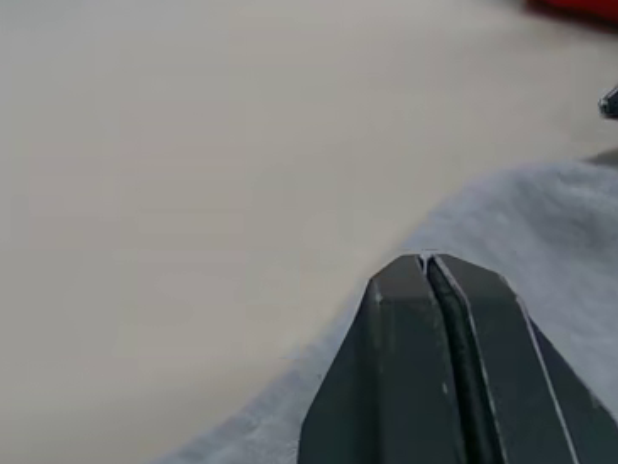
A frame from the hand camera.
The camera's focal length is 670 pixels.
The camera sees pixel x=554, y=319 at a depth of fourteen centimetres.
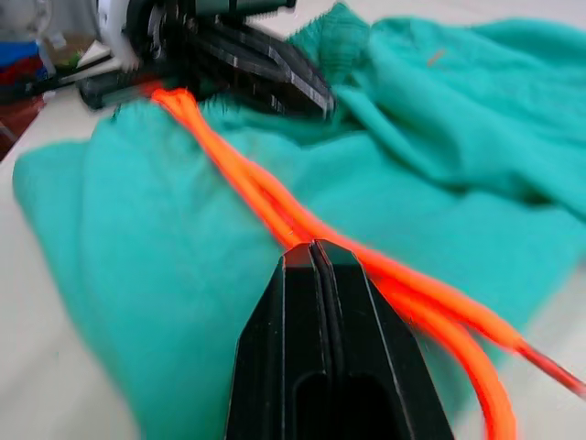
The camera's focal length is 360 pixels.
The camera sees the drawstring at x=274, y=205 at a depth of twelve centimetres.
